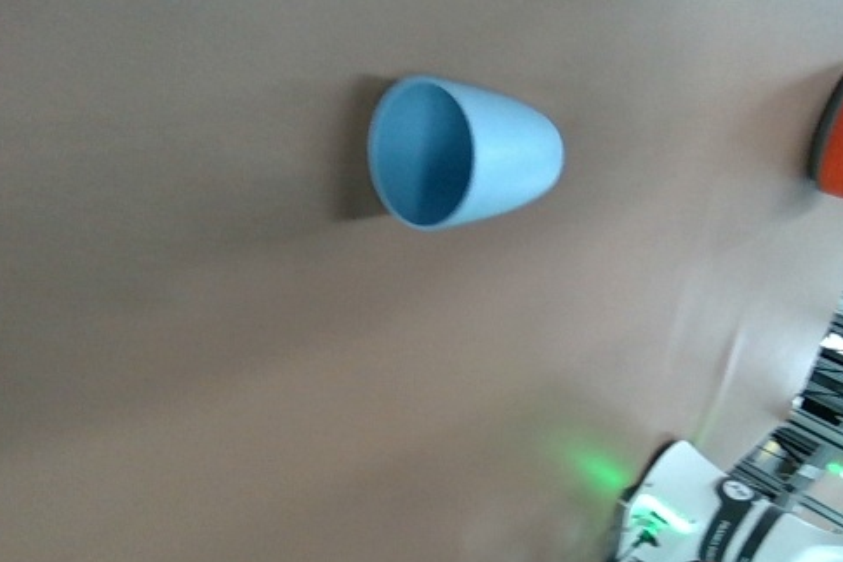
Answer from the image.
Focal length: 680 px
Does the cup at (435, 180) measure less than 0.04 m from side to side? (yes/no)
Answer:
No.
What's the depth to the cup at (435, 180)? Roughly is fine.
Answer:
39 cm.
